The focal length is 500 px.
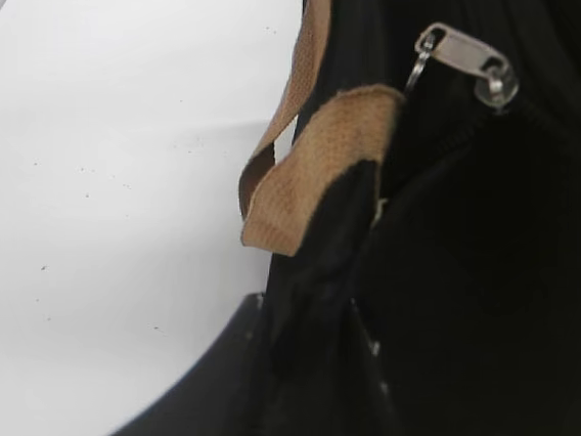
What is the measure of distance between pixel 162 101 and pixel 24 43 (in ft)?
0.662

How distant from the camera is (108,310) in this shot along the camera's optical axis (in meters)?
0.294

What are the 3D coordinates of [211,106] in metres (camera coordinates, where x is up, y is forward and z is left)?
(0.084, 0.380, 0.060)

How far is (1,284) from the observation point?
32.2 centimetres

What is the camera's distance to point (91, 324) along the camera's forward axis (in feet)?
0.953

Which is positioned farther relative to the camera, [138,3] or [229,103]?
[138,3]

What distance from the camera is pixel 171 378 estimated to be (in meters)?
0.262

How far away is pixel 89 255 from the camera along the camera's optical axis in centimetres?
32.0

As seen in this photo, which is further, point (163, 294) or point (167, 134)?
point (167, 134)

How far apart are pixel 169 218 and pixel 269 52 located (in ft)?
0.548

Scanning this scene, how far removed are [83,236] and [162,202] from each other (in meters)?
0.055

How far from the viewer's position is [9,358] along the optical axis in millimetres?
289

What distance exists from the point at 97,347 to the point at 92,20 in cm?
34.9

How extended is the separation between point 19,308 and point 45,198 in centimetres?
8.7

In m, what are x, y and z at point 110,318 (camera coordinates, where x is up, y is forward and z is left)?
(-0.057, 0.290, 0.102)

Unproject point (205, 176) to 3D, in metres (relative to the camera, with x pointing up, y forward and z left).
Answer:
(0.028, 0.339, 0.058)

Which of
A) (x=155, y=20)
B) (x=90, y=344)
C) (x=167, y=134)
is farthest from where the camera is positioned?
(x=155, y=20)

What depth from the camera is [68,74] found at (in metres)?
0.446

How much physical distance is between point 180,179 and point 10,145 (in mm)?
161

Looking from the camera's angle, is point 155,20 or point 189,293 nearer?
point 189,293

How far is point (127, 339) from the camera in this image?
0.280 metres

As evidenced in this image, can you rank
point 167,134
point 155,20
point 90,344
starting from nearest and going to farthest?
point 90,344, point 167,134, point 155,20

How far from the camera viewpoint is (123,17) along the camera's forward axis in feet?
1.585
